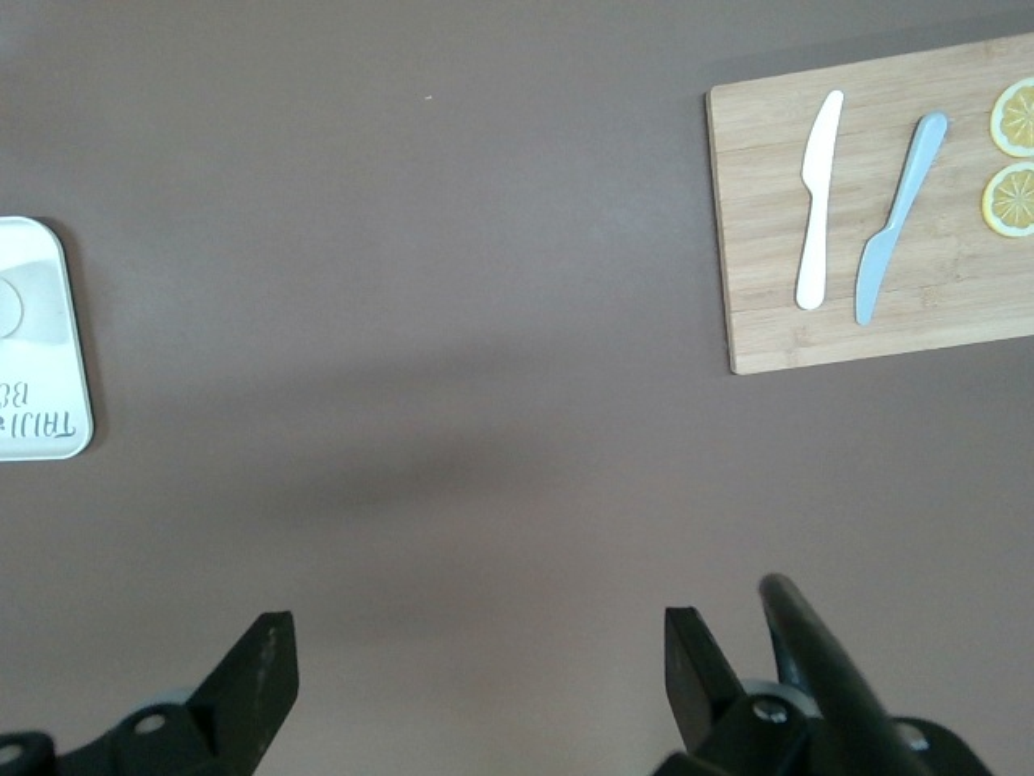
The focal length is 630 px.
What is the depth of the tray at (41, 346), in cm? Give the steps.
Actual size: about 21.5 cm
Edge pixels: (46, 227), (46, 459)
Apparent size = 459 - 227 = 232 px
Depth = focal length * actual size / apparent size = 630 * 21.5 / 232 = 58.4 cm
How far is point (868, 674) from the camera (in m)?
0.599
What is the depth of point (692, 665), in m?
0.122
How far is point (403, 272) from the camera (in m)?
0.548
